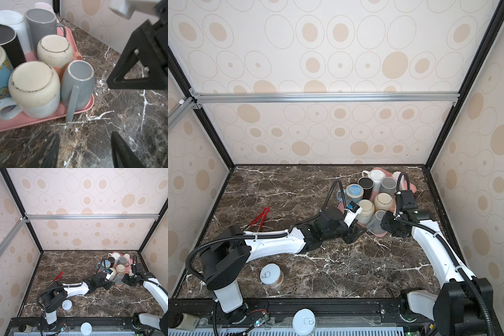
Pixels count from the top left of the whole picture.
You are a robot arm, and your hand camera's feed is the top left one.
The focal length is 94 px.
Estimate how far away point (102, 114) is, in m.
0.258
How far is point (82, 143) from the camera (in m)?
0.211
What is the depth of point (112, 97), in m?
0.295
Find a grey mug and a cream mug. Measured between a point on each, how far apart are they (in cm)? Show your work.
Grey mug: pixel (77, 87), depth ≈ 17.3 cm
Cream mug: pixel (35, 87), depth ≈ 15.4 cm
Offset across the image ≈ 6.9 cm
Depth offset = 17.3 - 15.4 = 1.9 cm
Straight-line distance = sqrt(offset across the image^2 + depth offset^2) = sqrt(6.9^2 + 1.9^2) = 7.2 cm
